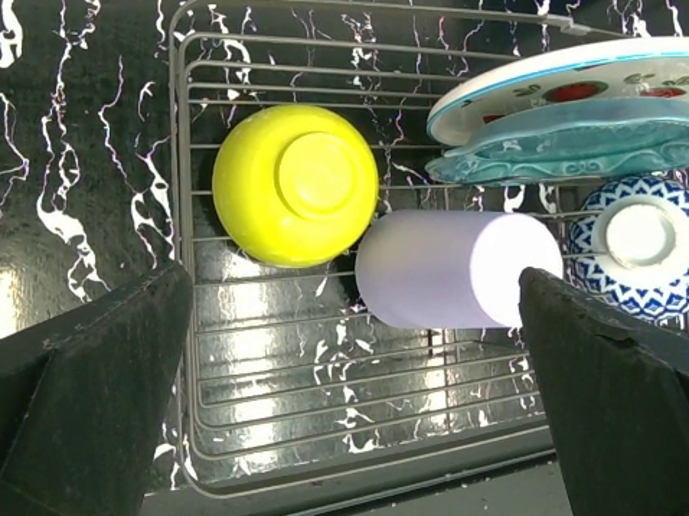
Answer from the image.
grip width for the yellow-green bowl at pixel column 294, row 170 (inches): 4.0
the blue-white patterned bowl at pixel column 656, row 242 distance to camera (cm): 39.6
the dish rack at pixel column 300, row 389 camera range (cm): 39.6
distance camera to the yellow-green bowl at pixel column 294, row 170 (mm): 328
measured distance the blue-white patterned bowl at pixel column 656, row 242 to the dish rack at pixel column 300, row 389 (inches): 10.7
